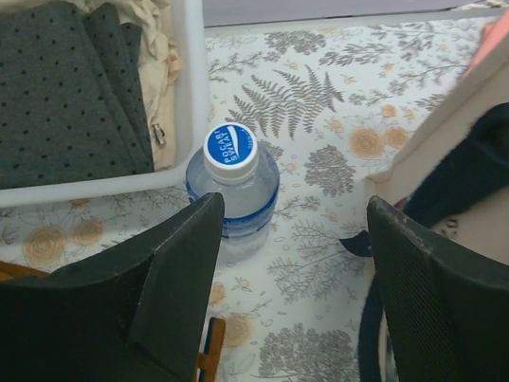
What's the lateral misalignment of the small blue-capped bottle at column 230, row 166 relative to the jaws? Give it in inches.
1.3 in left
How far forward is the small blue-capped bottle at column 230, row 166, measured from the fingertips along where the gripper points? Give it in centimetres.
4.1 cm
